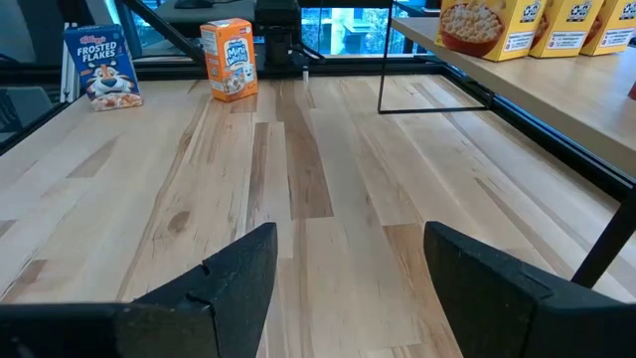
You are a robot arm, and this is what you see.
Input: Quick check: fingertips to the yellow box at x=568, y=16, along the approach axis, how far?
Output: 199 millimeters
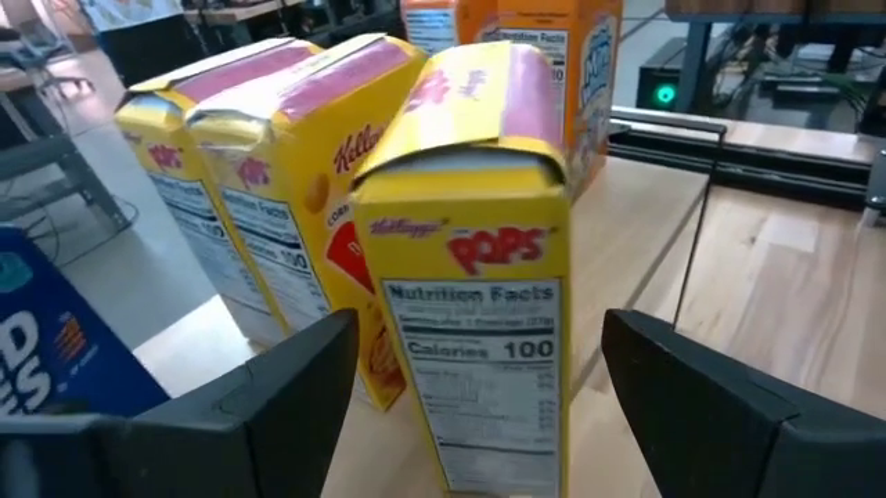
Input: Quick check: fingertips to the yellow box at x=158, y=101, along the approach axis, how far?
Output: 52 millimeters
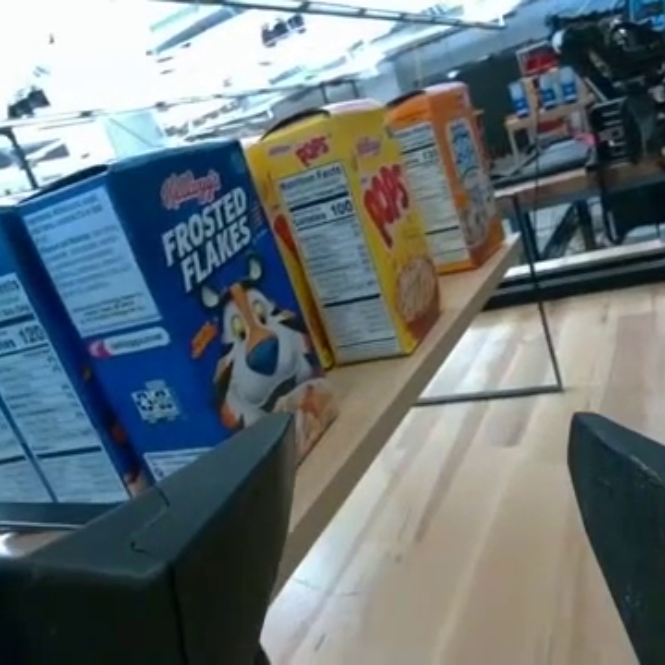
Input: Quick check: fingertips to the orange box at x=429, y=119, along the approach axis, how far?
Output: 318 millimeters
